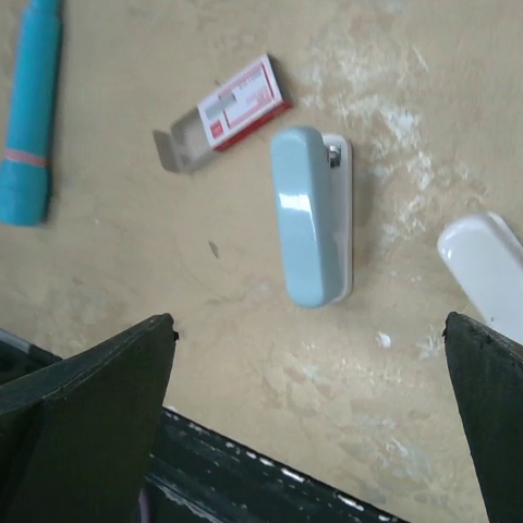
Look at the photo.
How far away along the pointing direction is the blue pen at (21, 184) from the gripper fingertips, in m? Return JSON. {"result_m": 0.277}
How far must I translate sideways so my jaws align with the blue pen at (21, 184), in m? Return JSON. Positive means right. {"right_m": -0.269}
